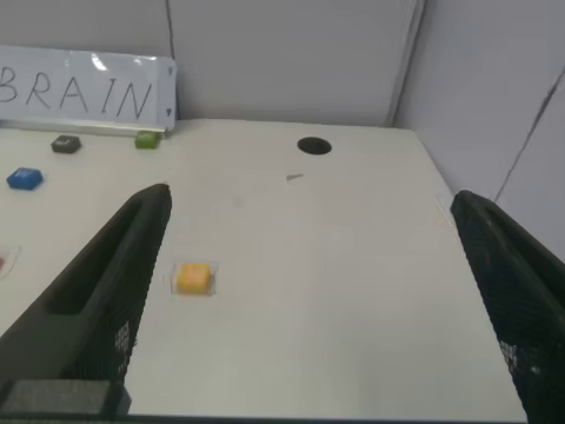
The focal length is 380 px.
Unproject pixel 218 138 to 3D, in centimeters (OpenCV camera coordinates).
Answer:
(-11.0, -12.6, 65.6)

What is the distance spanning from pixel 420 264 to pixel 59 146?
1.783 feet

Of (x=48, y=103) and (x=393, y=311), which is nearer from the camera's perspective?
(x=393, y=311)

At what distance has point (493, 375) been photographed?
1.161 feet

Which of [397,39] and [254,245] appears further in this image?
[397,39]

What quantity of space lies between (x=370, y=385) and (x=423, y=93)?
21.40 inches

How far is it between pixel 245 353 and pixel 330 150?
39.9 cm

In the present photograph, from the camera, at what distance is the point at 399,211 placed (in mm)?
537

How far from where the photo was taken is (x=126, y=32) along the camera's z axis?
0.621 meters

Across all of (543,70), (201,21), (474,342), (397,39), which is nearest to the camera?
(474,342)

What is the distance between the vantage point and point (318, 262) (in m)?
0.450

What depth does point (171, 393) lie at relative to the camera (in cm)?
31.9

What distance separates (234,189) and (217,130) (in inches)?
6.91

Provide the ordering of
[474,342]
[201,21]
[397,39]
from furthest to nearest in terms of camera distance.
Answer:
[397,39] > [201,21] > [474,342]

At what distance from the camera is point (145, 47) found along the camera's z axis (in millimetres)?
637

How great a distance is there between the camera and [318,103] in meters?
0.720

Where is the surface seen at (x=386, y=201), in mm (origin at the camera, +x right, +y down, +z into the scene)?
(150, -14, 552)

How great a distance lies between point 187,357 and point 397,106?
616 millimetres

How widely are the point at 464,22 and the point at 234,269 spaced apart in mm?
490

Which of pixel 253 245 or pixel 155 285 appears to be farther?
pixel 253 245

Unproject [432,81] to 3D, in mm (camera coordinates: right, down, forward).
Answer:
(260, -225, 661)

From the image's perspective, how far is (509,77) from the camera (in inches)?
18.77

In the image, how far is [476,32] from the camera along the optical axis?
1.765 feet
